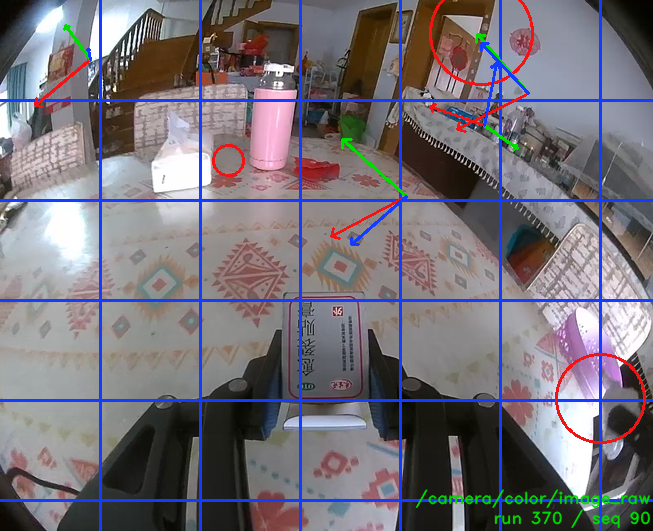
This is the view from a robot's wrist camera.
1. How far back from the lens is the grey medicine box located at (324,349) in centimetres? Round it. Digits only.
9
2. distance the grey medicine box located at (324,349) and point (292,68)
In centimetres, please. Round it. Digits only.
40
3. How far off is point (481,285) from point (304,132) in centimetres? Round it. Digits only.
343
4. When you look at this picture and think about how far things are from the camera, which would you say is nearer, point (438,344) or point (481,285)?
point (438,344)
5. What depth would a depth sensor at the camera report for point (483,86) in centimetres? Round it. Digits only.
118
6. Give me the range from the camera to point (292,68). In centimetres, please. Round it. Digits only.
29
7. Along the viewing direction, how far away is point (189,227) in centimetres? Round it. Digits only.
26
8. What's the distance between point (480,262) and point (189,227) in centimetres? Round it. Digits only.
40
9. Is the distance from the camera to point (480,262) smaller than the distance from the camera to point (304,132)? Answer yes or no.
yes
